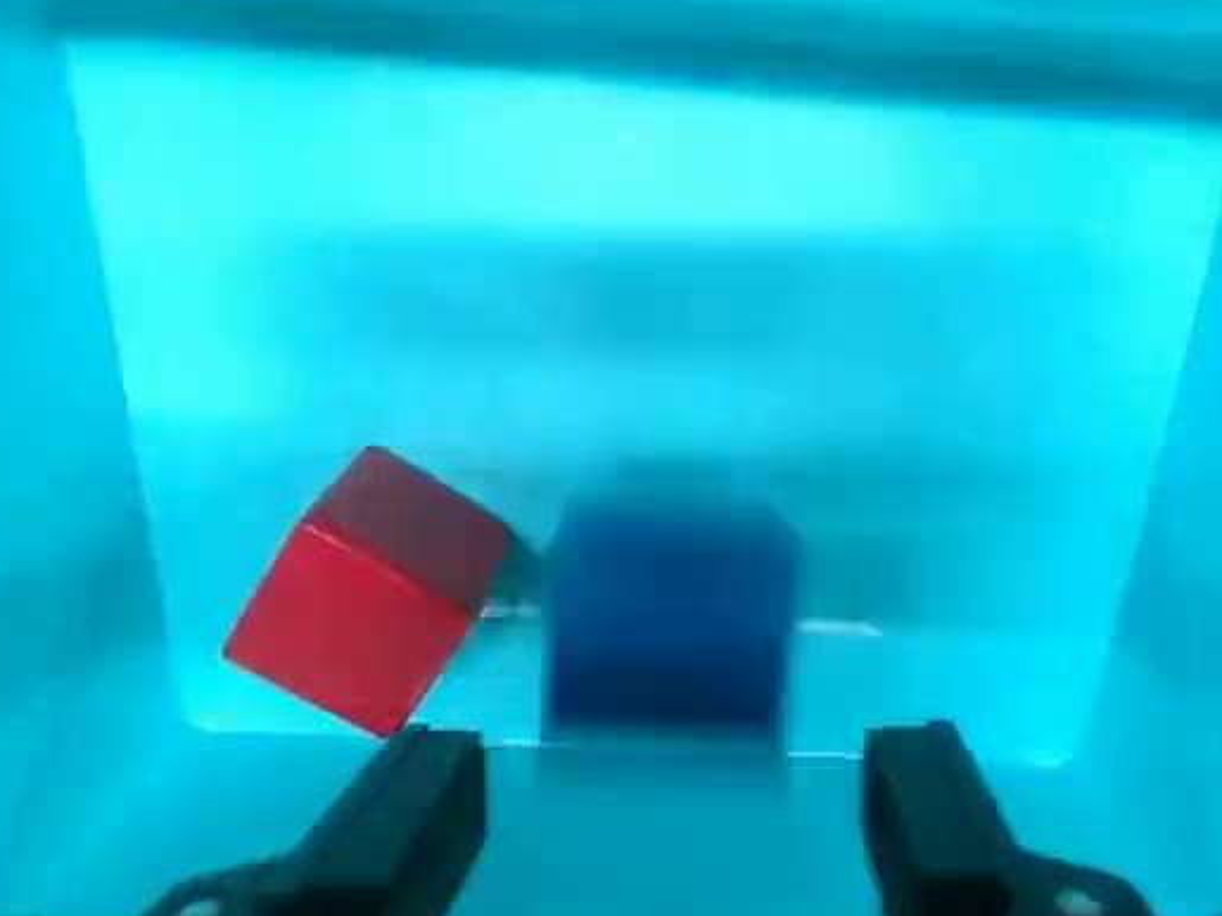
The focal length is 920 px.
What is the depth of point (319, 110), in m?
0.228
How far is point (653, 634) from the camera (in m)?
0.249
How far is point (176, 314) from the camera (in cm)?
24.6
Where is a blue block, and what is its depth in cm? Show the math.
Position in the image: (667, 611)
Endpoints: (549, 615), (792, 631)
Span in pixels = sqrt((792 - 549)^2 + (631 - 615)^2) = 244 px
Actual span: about 6.8 cm
Depth = focal length * actual span / span in pixels = 920 * 6.8 / 244 = 25.6 cm
